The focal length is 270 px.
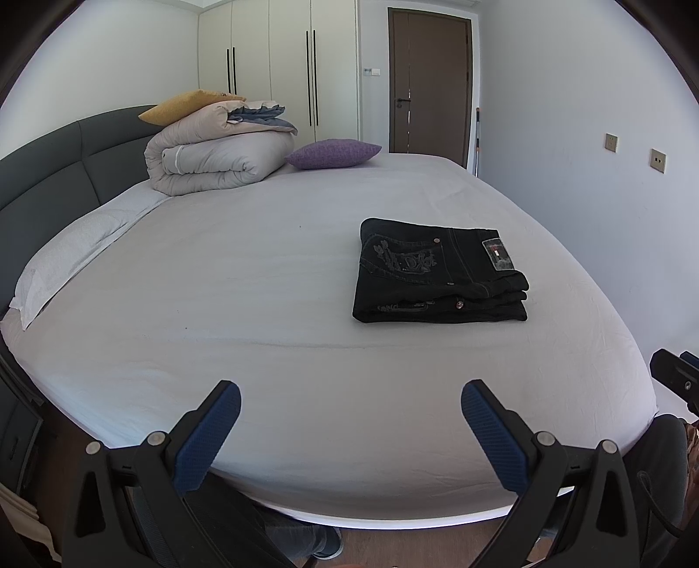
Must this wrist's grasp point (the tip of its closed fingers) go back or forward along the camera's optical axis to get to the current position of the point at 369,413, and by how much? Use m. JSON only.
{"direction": "forward", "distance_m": 0.099}

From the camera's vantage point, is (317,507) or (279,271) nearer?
(317,507)

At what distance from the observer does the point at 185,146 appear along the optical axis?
2.555 ft

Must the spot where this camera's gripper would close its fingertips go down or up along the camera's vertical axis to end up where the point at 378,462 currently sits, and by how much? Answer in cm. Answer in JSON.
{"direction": "down", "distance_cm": 9.5}

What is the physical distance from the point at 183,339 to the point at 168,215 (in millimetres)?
663

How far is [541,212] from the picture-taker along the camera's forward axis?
145.3 centimetres

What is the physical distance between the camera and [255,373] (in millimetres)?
261

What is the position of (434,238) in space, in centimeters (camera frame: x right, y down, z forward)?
(14.7, -11.1, 45.3)

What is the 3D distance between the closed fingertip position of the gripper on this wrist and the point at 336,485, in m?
0.117

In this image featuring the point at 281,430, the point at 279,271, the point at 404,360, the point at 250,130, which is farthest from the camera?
the point at 250,130

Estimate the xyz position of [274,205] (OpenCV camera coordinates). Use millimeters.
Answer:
(-199, -251, 651)

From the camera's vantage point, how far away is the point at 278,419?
221 millimetres

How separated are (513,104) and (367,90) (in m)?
1.350

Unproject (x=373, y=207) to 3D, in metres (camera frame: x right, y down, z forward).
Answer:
(0.053, -0.219, 0.601)

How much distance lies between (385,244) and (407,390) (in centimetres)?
25.5

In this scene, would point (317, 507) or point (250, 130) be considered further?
point (250, 130)

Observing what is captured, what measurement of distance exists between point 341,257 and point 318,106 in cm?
199.5

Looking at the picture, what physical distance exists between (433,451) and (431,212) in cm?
53.0

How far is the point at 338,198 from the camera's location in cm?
66.1

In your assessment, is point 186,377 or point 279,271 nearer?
point 186,377

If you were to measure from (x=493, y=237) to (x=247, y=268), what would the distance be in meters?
0.449

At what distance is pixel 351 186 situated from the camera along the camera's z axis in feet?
2.453

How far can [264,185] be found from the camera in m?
0.821

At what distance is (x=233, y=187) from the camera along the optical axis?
2.854 feet

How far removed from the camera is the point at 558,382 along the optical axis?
24.4 cm

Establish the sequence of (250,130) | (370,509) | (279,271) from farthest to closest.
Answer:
(250,130)
(279,271)
(370,509)

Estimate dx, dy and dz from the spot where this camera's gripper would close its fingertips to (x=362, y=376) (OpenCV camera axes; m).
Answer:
(0.012, 0.040, 0.133)
